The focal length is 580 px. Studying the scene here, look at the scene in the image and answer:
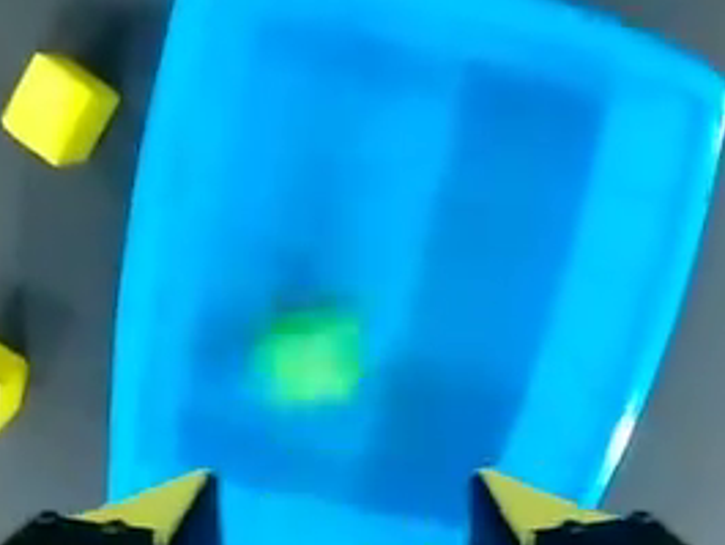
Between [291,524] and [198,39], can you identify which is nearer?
[198,39]

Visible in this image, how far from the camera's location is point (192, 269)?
219mm

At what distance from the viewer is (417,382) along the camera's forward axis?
0.242 metres

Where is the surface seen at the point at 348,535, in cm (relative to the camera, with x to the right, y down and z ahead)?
(-0.6, 12.0, 24.6)

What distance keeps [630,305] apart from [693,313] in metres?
0.089

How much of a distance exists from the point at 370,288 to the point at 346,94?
0.077m

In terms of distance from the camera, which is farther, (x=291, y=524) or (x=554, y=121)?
(x=291, y=524)

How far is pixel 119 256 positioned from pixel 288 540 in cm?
14.3

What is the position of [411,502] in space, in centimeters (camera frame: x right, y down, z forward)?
(2.3, 10.8, 25.5)

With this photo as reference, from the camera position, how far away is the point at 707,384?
0.841 ft

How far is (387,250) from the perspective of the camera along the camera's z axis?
0.228 meters

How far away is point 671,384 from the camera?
0.255 m

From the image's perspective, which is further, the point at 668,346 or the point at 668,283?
the point at 668,346

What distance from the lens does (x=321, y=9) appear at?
196 millimetres

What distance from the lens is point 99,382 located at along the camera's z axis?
0.241m

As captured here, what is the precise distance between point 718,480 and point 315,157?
0.925 ft

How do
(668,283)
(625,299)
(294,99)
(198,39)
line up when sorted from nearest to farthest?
(198,39) < (668,283) < (625,299) < (294,99)

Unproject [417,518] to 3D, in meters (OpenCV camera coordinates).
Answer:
(0.026, 0.117, 0.257)

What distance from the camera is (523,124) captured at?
21.6 centimetres

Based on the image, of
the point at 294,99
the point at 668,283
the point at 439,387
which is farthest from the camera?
the point at 439,387

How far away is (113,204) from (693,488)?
1.084ft

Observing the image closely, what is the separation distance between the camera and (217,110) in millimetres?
201

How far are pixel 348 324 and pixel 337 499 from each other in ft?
0.320
